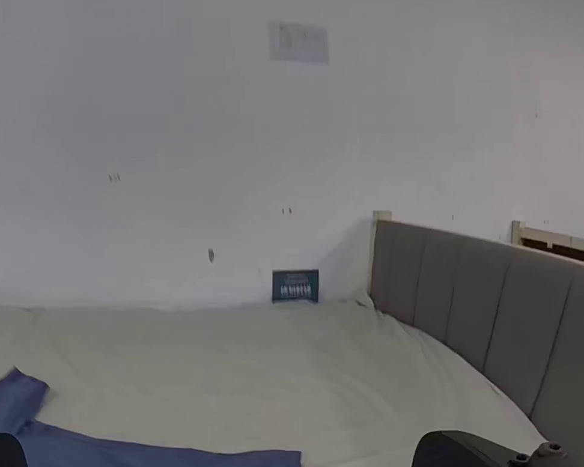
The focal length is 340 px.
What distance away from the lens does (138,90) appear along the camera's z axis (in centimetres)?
106.6

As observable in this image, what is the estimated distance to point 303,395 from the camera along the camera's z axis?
60.9 centimetres

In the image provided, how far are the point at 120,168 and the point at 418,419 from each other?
1.141 m

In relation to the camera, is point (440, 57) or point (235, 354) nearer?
point (235, 354)

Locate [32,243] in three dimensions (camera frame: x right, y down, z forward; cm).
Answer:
(-95.3, 1.6, 101.1)

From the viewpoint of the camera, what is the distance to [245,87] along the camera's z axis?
1.160 meters

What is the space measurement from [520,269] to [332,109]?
89.8 centimetres

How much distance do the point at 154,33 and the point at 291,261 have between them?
99.2cm

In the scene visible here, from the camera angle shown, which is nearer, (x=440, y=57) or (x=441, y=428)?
(x=441, y=428)

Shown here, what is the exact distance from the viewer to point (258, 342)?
0.857 meters

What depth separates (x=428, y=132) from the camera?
1.355m

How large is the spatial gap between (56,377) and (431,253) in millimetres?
966

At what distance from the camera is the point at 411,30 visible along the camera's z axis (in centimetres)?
129.3

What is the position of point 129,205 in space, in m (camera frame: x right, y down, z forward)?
(-0.562, -0.107, 1.099)

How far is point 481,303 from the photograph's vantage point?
26.23 inches

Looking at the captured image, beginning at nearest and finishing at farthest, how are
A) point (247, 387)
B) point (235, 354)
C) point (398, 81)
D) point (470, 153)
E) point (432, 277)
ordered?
point (247, 387) → point (235, 354) → point (432, 277) → point (398, 81) → point (470, 153)

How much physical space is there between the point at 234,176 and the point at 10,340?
901 mm

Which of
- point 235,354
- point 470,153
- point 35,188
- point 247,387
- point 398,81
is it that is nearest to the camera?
point 247,387

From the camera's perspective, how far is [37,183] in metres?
1.001

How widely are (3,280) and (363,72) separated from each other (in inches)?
64.58

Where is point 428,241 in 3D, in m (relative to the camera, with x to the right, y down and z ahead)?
(0.372, 0.014, 0.896)

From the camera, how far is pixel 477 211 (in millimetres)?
1457

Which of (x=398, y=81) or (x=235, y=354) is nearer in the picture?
(x=235, y=354)
